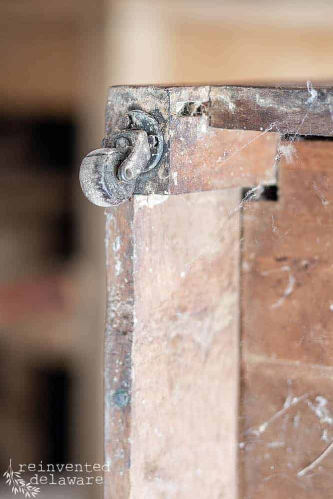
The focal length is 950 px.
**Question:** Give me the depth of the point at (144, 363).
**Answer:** 48 cm

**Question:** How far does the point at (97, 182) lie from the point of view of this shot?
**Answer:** 43 cm

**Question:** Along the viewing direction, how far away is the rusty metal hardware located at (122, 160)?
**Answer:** 44 cm

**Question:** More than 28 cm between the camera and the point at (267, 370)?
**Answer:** yes

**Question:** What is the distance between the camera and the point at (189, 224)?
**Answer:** 50 cm

